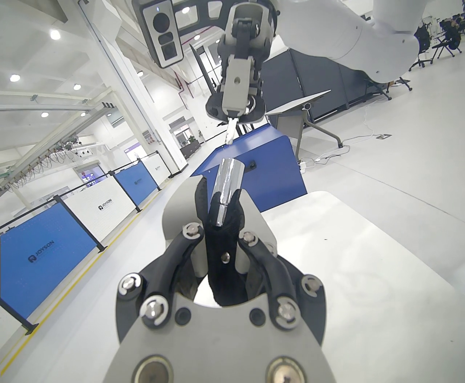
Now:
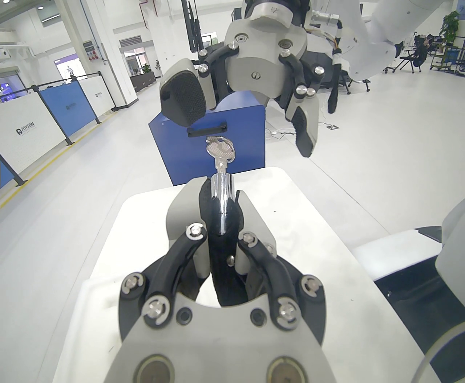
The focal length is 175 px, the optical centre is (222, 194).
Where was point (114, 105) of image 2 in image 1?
[170, 173]
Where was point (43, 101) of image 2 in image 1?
[117, 181]
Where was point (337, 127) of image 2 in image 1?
[389, 135]
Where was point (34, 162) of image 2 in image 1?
[113, 230]
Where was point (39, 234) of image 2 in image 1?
[114, 293]
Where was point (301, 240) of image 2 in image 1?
[366, 269]
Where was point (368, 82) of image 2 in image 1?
[407, 81]
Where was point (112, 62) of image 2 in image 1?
[165, 141]
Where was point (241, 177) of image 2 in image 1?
[281, 210]
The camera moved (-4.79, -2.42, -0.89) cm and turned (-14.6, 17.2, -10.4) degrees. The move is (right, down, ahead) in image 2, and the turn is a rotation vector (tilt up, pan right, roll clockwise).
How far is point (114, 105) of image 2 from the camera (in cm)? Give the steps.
Same point in image 1: (170, 173)
Lens distortion: small
With the camera's turn undone = (170, 173) rotated by (14.6, -17.2, 10.4) degrees = (108, 101)
Disparity in x = 108 − 114 = -6 px, too small to triangulate
Estimated depth ≈ 529.2 cm
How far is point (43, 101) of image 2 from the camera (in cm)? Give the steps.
Same point in image 1: (117, 181)
Lens distortion: too large to triangulate
Estimated depth ≈ 289.5 cm
